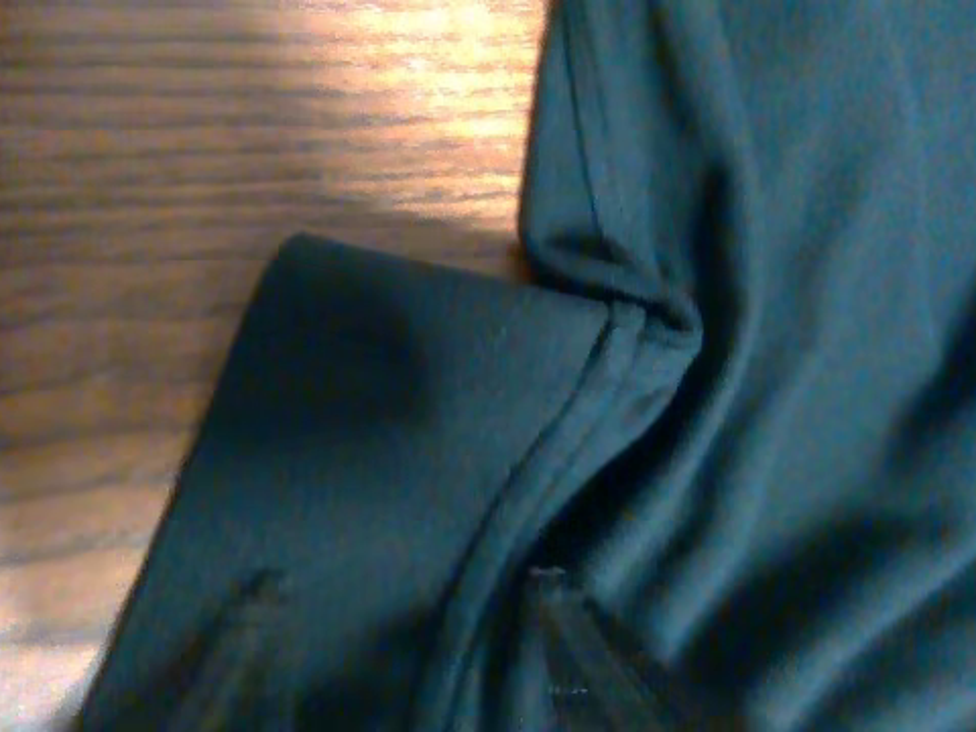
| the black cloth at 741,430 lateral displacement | 8.0 centimetres to the right |
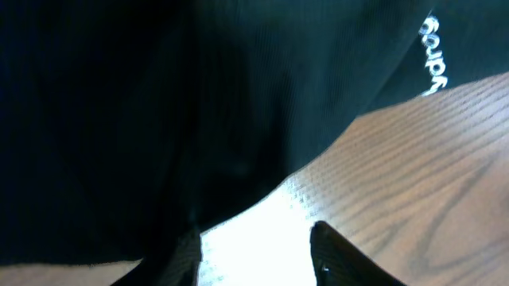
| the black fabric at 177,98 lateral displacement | 2.9 centimetres to the left |
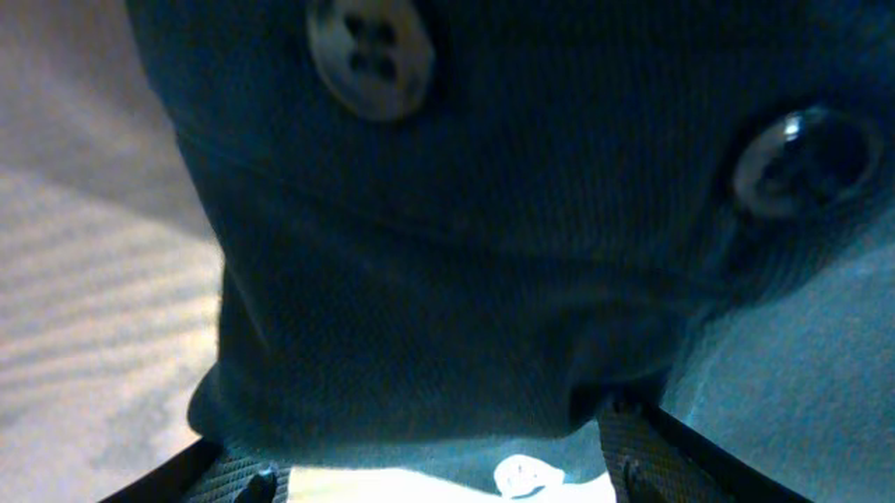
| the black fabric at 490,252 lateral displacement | 0.9 centimetres to the right |
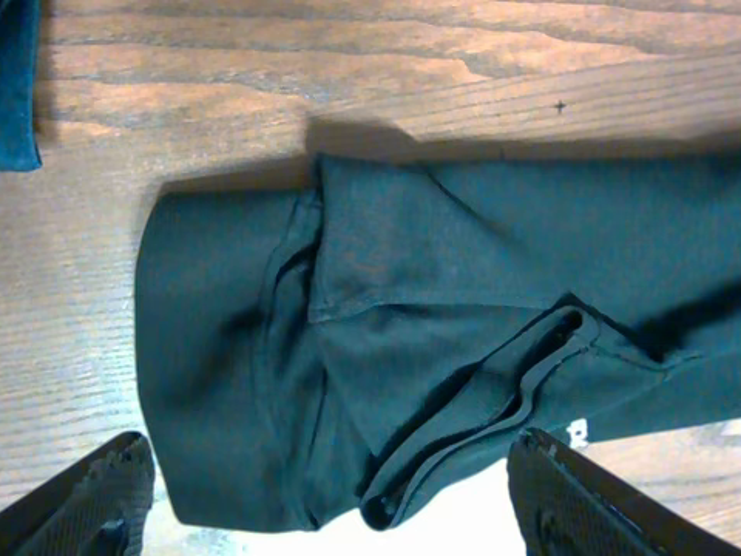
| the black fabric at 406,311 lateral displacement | 3.7 centimetres to the right |
